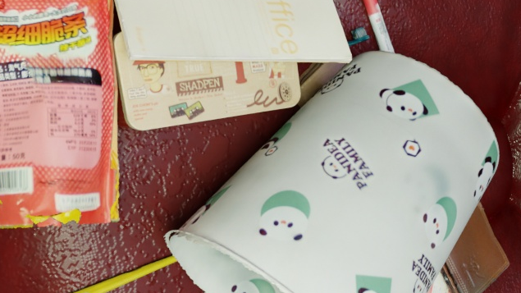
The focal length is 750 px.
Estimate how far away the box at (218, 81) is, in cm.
69.5
